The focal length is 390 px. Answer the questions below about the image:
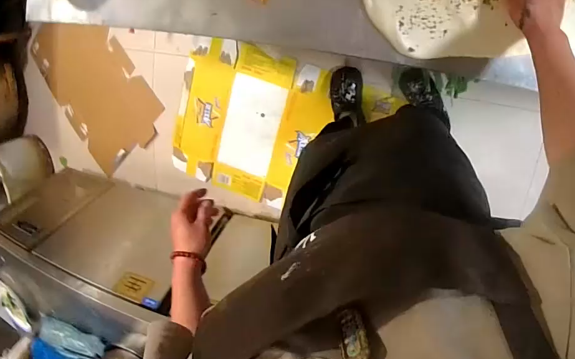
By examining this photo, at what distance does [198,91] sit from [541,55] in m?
1.416

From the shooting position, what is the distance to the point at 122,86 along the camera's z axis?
1692 millimetres

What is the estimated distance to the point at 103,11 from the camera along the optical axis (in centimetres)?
62.9

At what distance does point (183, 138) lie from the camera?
5.658 feet

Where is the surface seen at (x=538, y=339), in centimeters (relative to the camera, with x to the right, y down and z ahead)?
(12.5, 9.3, 16.2)

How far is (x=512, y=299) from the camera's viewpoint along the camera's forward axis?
0.606 ft

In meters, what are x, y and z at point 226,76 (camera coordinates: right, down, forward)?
(-0.262, -0.404, 1.515)

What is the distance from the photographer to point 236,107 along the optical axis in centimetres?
155.4

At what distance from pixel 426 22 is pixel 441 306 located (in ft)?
1.395

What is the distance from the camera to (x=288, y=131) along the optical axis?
5.102 feet

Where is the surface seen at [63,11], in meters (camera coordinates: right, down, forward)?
(-0.500, -0.308, 0.653)

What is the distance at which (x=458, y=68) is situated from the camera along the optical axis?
1.680 feet

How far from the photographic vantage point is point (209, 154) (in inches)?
67.29

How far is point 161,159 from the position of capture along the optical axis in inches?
72.17
